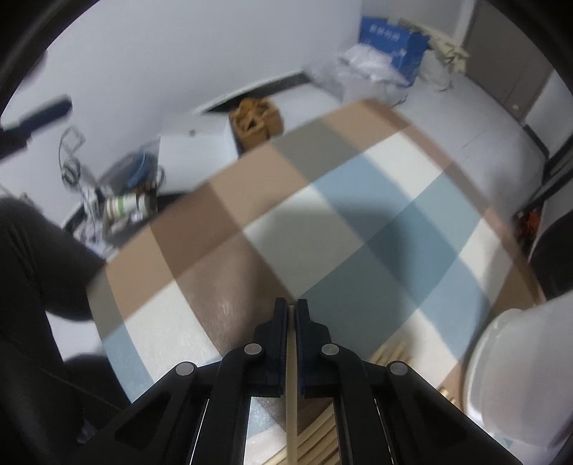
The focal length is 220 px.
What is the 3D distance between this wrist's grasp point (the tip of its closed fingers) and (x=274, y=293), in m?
0.021

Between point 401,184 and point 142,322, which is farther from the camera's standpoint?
point 401,184

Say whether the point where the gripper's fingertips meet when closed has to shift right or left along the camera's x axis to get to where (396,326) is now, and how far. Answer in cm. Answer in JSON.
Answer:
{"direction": "right", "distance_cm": 7.1}

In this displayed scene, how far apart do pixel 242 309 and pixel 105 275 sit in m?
0.137

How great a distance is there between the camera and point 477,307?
0.134 metres

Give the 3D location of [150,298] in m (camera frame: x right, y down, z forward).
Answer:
(-0.109, 0.039, 0.141)

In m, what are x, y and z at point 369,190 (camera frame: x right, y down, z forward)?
(0.063, -0.047, 0.169)

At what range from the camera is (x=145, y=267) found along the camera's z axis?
0.149 metres

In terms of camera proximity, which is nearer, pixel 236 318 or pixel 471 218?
pixel 236 318

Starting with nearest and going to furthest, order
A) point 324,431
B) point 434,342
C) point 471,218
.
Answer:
point 324,431 → point 434,342 → point 471,218

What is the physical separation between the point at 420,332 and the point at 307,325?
0.321 ft

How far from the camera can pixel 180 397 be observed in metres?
0.050

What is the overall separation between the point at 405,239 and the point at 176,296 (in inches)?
6.98

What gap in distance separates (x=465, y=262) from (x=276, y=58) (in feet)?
3.280

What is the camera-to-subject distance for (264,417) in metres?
0.112

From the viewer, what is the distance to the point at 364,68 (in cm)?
70.7

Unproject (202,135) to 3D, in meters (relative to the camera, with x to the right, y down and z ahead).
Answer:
(-0.339, -0.426, 0.707)

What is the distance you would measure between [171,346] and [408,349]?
0.553 feet

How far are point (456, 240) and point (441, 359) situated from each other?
0.330ft

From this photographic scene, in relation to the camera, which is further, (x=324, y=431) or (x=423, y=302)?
(x=423, y=302)

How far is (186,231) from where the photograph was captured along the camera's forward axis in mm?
159

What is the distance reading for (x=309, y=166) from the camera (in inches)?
6.97

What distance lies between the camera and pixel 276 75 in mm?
765

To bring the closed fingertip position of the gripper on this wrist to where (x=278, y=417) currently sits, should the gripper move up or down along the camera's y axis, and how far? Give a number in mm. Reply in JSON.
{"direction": "down", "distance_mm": 76}

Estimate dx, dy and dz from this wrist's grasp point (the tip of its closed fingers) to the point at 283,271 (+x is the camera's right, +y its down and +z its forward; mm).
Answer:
(-7, -20, 19)

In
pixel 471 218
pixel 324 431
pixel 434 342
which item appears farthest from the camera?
pixel 471 218

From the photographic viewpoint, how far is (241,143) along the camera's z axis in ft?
2.200
